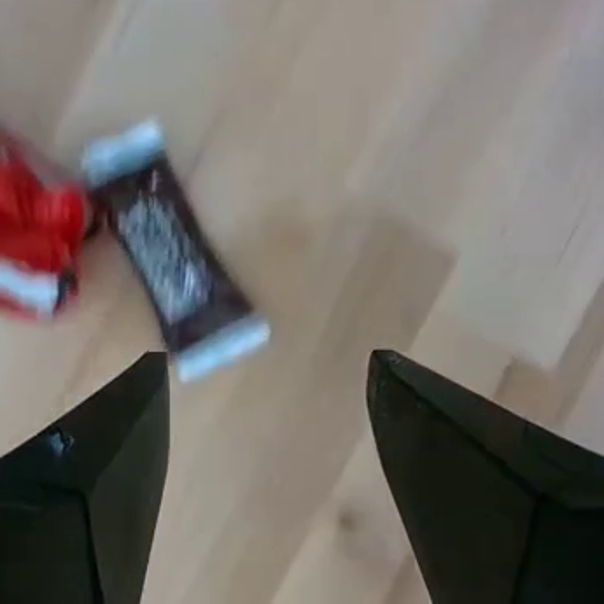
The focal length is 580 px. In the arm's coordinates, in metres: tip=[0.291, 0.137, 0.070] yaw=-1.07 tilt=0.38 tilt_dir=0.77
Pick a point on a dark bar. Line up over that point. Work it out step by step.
Dark bar: at (172, 263)
Going straight down, the gripper lands at: (288, 345)
Gap right in the picture ≈ -0.035 m
Gap up in the picture ≈ 0.026 m
Picture right, in the arm's axes = (cos(yaw), sin(yaw)) = (cos(-1.07), sin(-1.07)) = (0.480, -0.877)
Picture up, in the arm's axes = (-sin(yaw), cos(yaw)) = (0.877, 0.480)
Move = gap right * picture right + gap up * picture up = -0.035 * (0.480, -0.877) + 0.026 * (0.877, 0.480) = (0.006, 0.043) m
Goal = tip + move = (0.291, 0.137) + (0.006, 0.043) = (0.297, 0.180) m
Distance to move = sqrt(0.006^2 + 0.043^2) = 0.043 m
Lined up already (within 0.02 m)? 0.043 >= 0.02, so no
